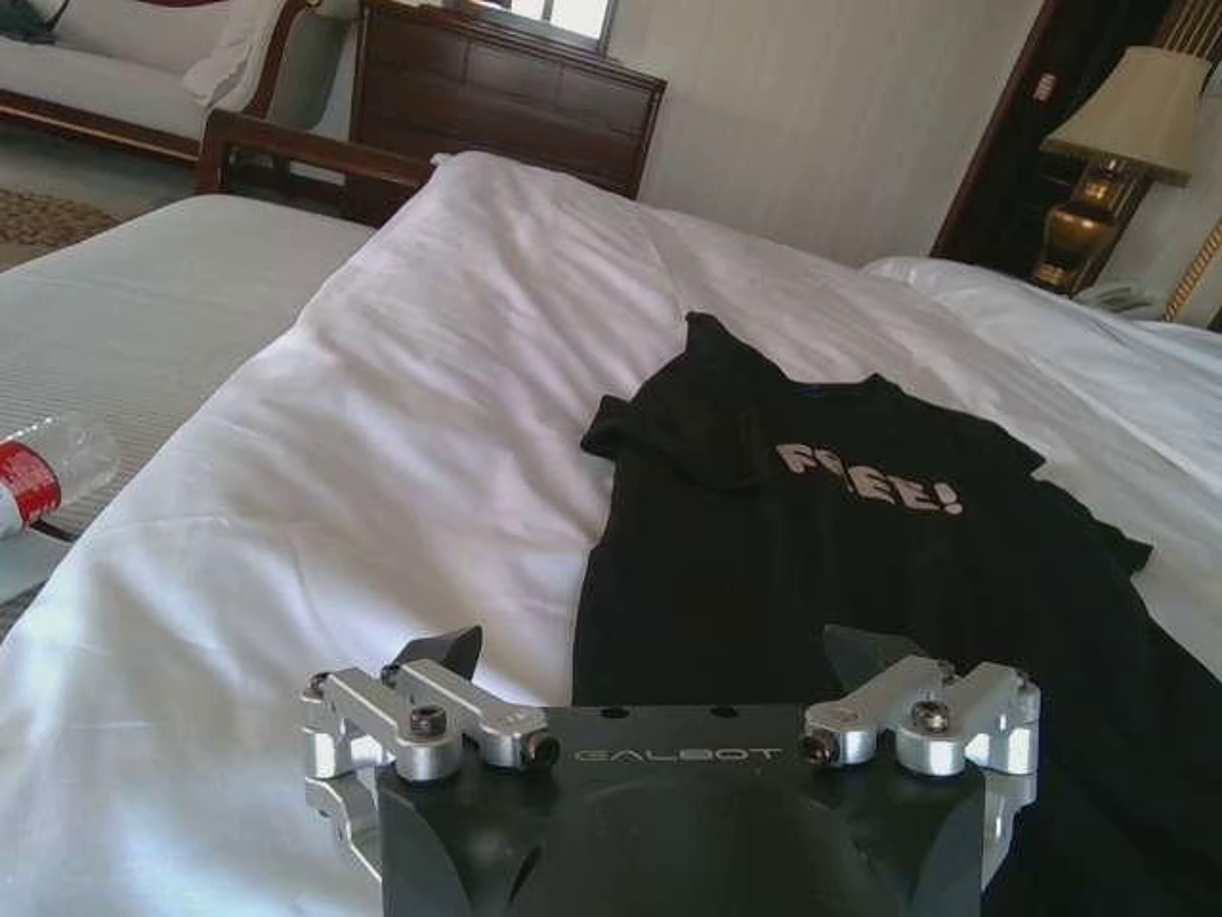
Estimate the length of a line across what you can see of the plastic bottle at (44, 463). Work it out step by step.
Physical span: about 6.3 cm
Opposite edges: (26, 428), (65, 503)
Apparent span = sqrt((65 - 26)^2 + (503 - 428)^2) = 85 px
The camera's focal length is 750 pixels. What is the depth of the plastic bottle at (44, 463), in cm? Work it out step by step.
Depth = focal length * physical span / apparent span = 750 * 6.3 / 85 = 55.6 cm
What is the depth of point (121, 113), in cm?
261.5
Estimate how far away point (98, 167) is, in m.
2.96
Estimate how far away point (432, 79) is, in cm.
284.0
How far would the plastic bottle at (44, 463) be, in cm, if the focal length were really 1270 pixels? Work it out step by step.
Depth = focal length * physical span / apparent span = 1270 * 6.3 / 85 = 94.1 cm
